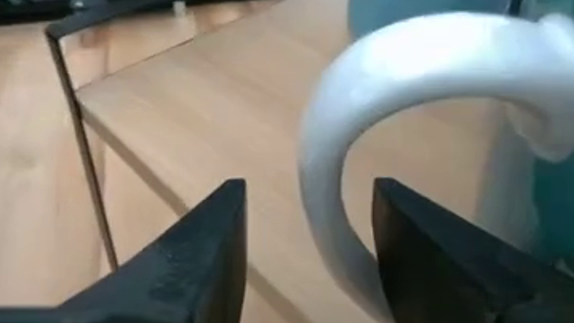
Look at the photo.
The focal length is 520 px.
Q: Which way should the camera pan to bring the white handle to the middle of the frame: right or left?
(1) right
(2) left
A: (1) right
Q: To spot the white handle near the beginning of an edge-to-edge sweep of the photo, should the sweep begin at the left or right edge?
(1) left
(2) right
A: (2) right
